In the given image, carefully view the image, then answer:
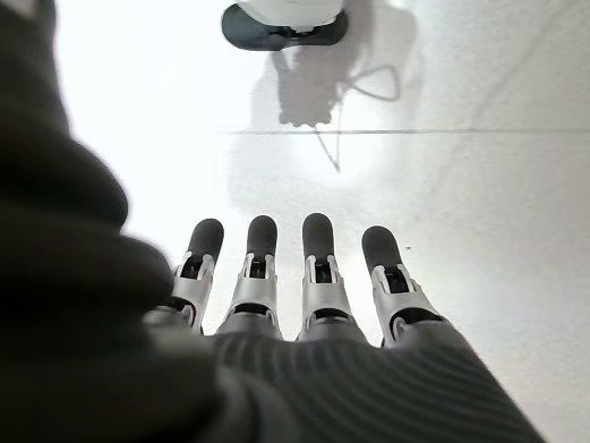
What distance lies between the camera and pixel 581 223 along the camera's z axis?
53.9cm

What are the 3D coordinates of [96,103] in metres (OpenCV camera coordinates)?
(-0.335, -0.200, 0.544)

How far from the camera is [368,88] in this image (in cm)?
50.5

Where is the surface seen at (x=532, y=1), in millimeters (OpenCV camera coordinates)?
(306, -284, 467)

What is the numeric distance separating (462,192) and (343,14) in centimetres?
30.7

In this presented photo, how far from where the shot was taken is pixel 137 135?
0.557 metres

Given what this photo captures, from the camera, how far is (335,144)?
52.7 cm

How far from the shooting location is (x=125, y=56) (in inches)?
20.61

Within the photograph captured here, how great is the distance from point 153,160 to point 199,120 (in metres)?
0.110

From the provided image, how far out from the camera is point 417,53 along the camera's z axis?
0.492 metres

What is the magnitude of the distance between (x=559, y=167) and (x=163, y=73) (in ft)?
2.002

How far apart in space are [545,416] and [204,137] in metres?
0.749

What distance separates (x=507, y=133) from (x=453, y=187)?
0.330ft

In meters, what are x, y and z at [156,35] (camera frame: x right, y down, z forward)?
(-0.215, -0.289, 0.512)

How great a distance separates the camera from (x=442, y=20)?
0.481 m

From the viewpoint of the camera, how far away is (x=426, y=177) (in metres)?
0.531

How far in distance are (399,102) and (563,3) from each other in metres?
0.227

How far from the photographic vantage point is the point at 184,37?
51.0cm
